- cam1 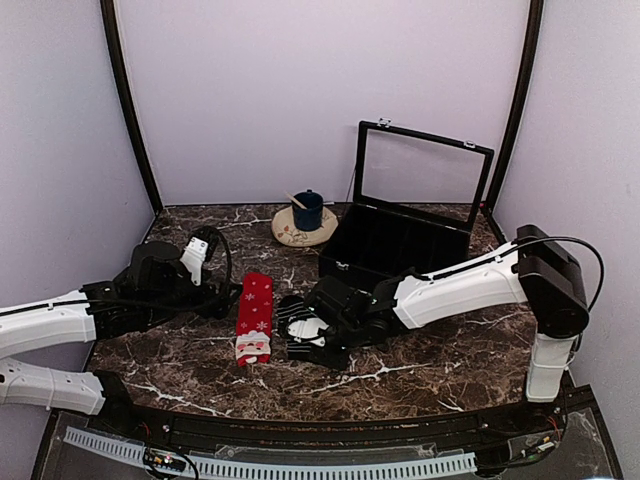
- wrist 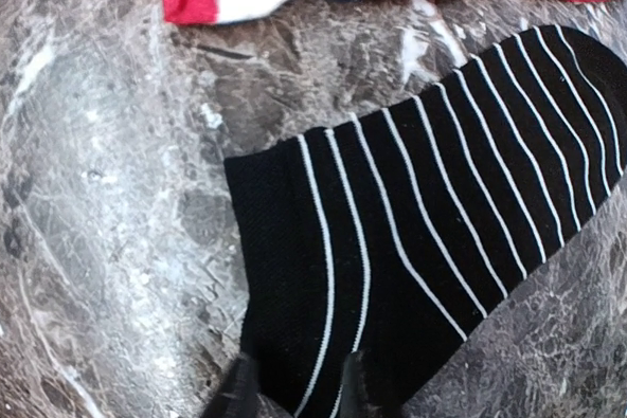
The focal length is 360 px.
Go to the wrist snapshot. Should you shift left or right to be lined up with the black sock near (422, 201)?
Right
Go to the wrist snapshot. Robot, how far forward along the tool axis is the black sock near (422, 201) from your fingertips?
Roughly 4.3 centimeters
